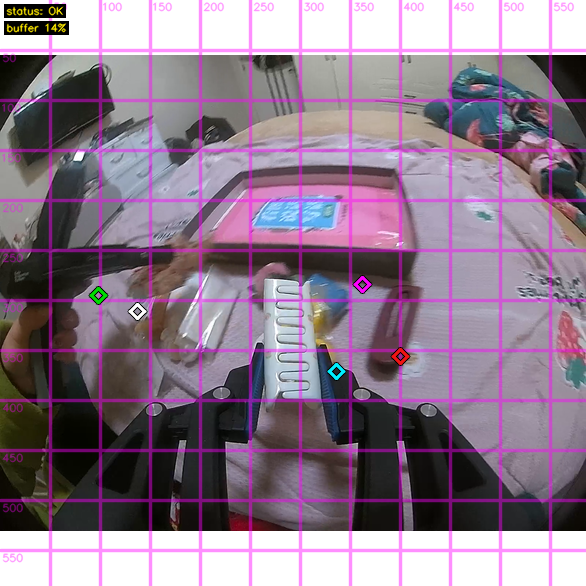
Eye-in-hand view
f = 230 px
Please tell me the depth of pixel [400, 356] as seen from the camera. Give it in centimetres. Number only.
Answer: 15.1
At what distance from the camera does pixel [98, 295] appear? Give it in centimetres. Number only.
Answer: 30.8
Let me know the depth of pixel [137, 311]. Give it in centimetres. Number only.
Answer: 25.6
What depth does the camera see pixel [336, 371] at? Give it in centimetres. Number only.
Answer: 9.1
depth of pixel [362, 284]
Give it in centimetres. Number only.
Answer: 22.6
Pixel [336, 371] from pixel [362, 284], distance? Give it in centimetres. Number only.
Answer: 15.2
